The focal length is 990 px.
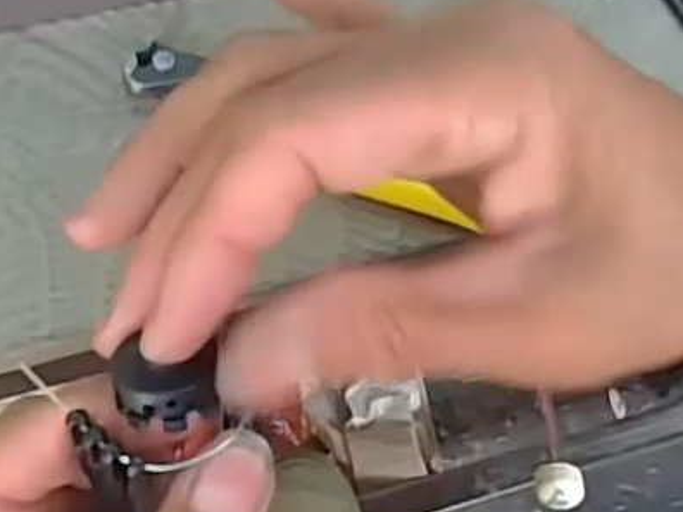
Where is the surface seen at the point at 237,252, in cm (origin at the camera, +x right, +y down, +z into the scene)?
(-1.7, -0.1, 15.6)

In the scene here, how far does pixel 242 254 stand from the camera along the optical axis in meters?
0.158

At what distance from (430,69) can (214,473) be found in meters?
0.080

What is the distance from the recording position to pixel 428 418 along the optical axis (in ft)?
4.001

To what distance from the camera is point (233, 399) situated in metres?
0.161

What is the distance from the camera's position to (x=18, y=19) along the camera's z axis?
0.420m

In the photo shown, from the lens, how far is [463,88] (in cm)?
15.1

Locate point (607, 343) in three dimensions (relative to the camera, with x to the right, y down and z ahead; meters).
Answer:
(0.042, 0.014, 0.161)

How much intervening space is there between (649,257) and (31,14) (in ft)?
1.104

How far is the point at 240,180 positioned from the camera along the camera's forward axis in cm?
15.1

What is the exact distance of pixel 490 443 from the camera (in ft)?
4.019

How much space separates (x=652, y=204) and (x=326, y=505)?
816mm

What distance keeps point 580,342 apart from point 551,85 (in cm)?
4.1

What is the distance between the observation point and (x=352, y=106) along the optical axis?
0.150 meters

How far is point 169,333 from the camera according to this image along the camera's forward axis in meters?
0.158

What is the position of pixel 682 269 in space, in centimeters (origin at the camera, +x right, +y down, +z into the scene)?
(5.4, 0.2, 16.5)
